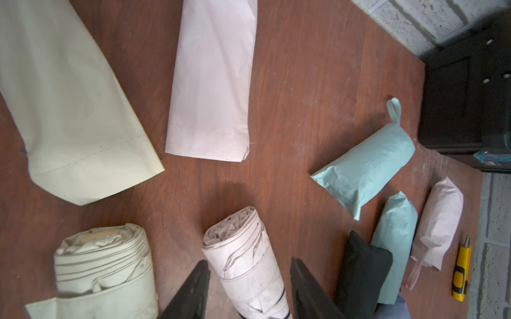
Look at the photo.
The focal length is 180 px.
- Compared with the beige sleeve near column 68, row 96, is the gripper farther left? Format: JSON
- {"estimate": false}
- Which 3D move takes the pink sleeve near column 212, row 82 to the beige sleeve near column 68, row 96, stated as camera left/right, up/down and forward/back distances? Use centimetres. Count left and up and forward as positive. Format: JSON
- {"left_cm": 8.9, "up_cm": -3.2, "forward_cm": -5.5}
